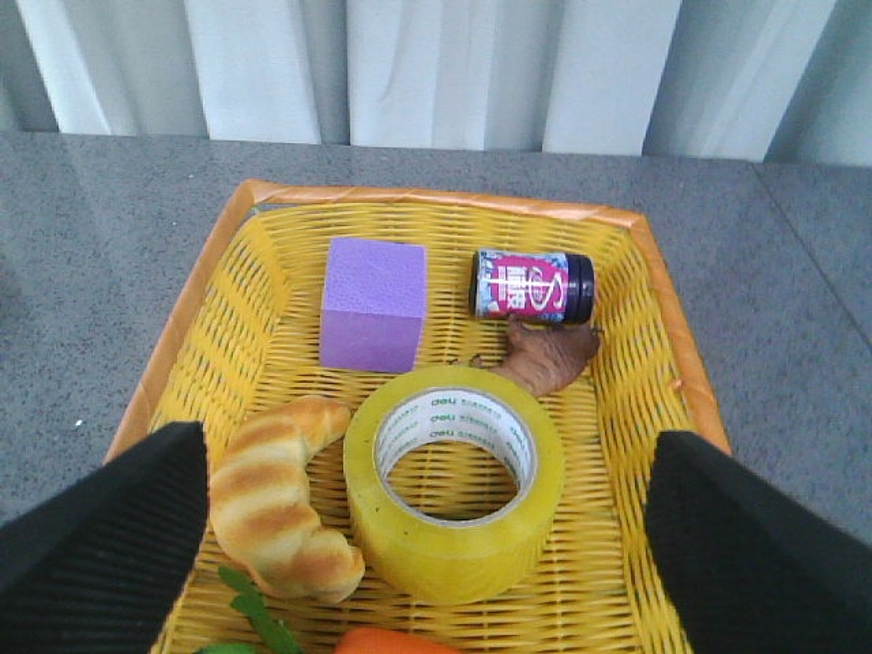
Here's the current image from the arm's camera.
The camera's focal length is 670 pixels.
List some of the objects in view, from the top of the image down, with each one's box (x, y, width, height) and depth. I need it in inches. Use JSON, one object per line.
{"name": "yellow basket", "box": [108, 180, 621, 474], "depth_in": 16.1}
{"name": "purple cube", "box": [320, 237, 106, 136], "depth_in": 15.3}
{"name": "brown ginger root", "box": [490, 316, 110, 82], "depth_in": 16.1}
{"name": "yellow tape roll", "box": [343, 365, 221, 240], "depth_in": 11.8}
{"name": "bread roll", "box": [210, 395, 154, 209], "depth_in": 12.5}

